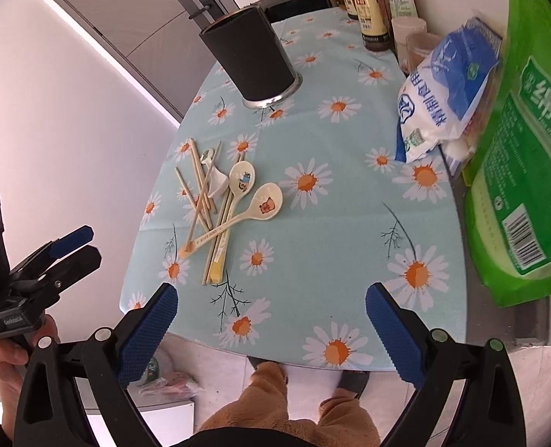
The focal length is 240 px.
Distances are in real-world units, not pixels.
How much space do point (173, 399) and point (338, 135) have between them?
1.440 m

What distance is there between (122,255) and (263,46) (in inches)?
58.93

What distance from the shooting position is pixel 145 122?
1.455m

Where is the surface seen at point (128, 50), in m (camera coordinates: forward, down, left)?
(1.027, -1.155, 0.975)

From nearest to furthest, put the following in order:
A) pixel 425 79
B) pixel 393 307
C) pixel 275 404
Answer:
pixel 393 307, pixel 425 79, pixel 275 404

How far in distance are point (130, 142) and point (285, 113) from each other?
149.5 cm

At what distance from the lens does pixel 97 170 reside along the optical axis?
1142 mm

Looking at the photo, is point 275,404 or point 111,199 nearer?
point 275,404

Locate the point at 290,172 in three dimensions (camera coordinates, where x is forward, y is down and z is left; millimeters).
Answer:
(284, -61, -19)

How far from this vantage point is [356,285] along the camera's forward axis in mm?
201

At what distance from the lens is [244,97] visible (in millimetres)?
384

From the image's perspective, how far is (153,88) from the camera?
1367mm

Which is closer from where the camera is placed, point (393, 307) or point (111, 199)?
point (393, 307)

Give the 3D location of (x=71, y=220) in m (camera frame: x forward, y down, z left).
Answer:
(0.988, -0.015, 1.170)

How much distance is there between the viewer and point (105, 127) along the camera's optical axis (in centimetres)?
115.8

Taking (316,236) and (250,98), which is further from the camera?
(250,98)

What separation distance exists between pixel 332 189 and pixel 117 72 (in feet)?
5.931

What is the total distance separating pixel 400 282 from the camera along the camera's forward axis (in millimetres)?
184

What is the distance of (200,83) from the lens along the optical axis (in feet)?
4.479

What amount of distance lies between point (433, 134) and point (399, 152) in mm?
48

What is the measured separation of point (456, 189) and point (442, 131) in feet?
0.197

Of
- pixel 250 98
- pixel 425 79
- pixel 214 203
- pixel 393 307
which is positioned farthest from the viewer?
pixel 250 98

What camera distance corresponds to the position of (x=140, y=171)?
1.453 meters
